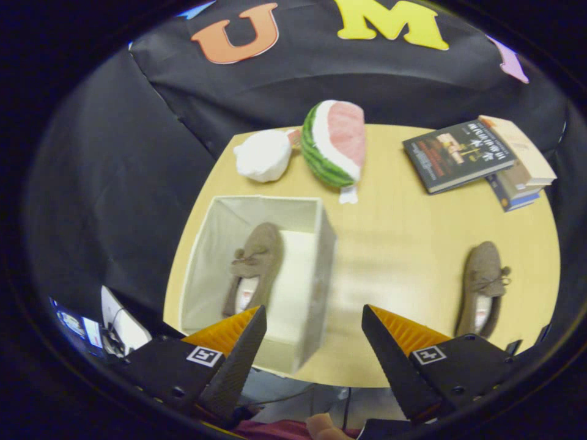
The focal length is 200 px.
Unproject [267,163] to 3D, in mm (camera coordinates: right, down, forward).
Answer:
(-64, -152, 446)

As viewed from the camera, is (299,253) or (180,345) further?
(299,253)

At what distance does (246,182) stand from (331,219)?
28.5 cm

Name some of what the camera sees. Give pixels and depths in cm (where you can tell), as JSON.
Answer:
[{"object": "small bow", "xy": [501, 279]}, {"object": "box", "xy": [296, 281], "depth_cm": 37.0}, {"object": "toy watermelon", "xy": [335, 143], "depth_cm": 37.1}, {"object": "table", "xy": [405, 232], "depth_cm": 35.3}]

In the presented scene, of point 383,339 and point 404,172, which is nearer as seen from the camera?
point 383,339

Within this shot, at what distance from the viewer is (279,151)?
1.505 ft

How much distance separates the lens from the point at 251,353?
0.305ft

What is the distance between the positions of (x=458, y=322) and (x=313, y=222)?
0.368 metres

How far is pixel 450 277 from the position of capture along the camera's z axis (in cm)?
27.3

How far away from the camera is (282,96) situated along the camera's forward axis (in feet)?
1.942

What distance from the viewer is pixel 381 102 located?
0.517 meters

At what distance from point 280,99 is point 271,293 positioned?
72.8 centimetres

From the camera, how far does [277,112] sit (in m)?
0.670

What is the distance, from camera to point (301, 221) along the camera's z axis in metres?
0.348

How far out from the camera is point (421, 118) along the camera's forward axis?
51.0 centimetres

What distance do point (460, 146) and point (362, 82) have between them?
1.293ft

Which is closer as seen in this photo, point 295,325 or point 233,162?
point 295,325

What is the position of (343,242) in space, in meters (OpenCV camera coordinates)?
(0.101, 0.053, 0.388)
